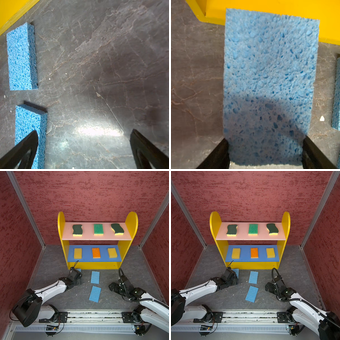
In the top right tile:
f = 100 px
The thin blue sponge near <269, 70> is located 64 millimetres from the end effector's fingertips.
